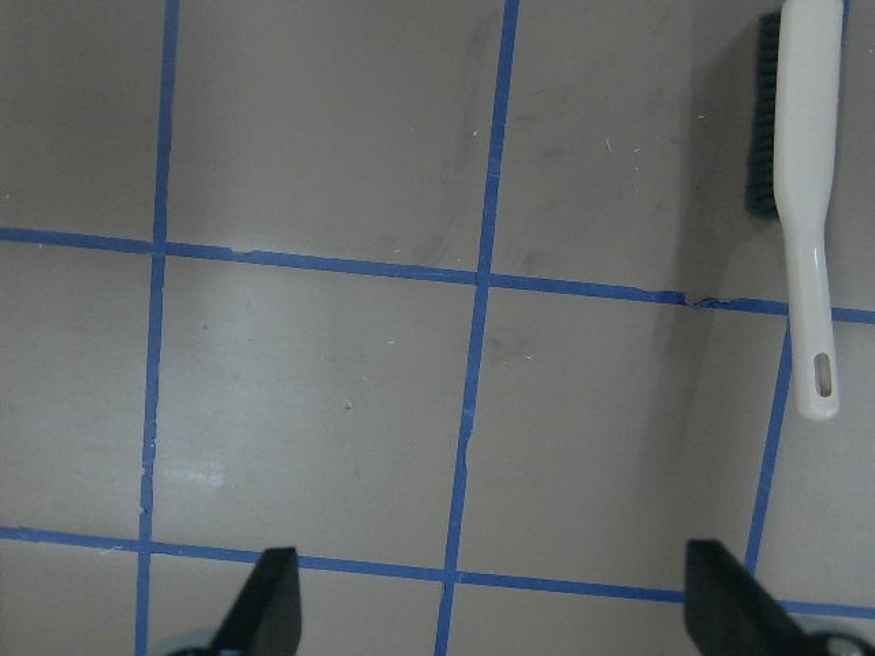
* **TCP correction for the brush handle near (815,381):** Right: 222mm; up: 0mm
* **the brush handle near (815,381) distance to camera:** 399mm
